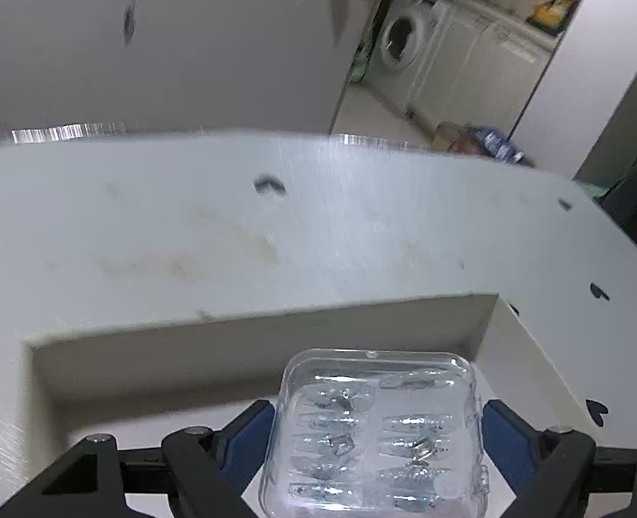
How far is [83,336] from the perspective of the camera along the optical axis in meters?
0.177

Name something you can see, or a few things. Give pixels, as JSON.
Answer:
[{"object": "clear plastic case", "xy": [377, 437]}]

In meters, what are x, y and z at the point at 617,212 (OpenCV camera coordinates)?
(0.469, -0.086, 0.598)

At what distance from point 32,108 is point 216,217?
0.920 metres

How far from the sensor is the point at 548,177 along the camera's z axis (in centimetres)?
62.9

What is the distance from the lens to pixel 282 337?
8.82 inches

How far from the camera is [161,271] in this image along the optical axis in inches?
11.32

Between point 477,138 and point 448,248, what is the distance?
1670mm

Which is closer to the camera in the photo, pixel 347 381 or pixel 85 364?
pixel 347 381

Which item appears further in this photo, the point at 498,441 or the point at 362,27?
the point at 362,27

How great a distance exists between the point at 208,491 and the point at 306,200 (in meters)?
0.333

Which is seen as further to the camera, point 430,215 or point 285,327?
point 430,215

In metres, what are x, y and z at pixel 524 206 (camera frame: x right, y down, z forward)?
(0.253, -0.070, 0.515)

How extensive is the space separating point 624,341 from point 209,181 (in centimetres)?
42.1

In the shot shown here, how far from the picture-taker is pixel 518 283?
1.258ft

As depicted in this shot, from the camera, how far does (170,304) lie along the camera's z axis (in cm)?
26.9

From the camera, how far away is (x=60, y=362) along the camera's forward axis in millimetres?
176

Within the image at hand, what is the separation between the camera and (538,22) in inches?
69.39
